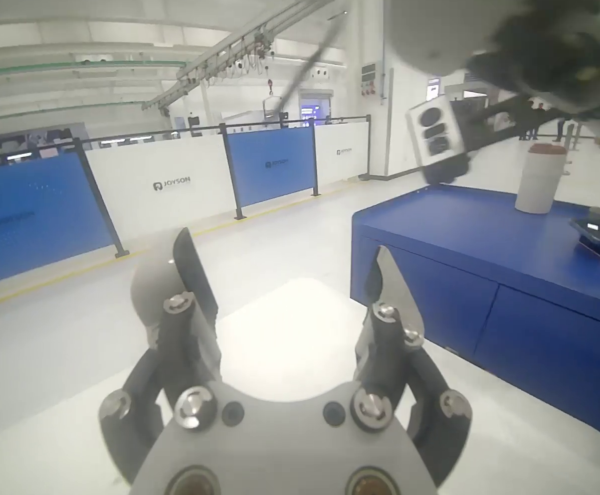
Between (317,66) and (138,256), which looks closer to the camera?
(138,256)

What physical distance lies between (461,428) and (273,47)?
6310 millimetres

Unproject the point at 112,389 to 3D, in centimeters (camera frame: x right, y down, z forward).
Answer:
(-31.0, 23.7, 36.3)

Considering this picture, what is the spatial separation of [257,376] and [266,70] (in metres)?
5.947

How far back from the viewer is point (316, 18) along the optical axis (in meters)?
4.142

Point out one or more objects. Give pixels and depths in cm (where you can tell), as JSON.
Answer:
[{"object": "lidded white canister", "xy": [538, 179], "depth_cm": 53.3}, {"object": "blue table", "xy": [452, 234], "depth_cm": 48.9}, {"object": "tie", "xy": [306, 66]}]

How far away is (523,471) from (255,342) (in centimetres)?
40.0

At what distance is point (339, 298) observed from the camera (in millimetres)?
544

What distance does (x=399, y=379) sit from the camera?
0.073 meters

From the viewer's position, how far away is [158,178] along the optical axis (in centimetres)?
252.4

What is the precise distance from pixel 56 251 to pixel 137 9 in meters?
4.071

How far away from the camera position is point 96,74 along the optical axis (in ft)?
12.034

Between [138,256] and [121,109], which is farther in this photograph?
[121,109]

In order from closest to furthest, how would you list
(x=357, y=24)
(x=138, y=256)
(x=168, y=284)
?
1. (x=168, y=284)
2. (x=138, y=256)
3. (x=357, y=24)

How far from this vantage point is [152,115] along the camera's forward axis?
442.0 centimetres

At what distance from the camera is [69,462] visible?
0.266 metres

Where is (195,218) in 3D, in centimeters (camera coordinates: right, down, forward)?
(-131.4, -37.0, 292.8)

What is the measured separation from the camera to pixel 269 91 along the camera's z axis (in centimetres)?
481.3
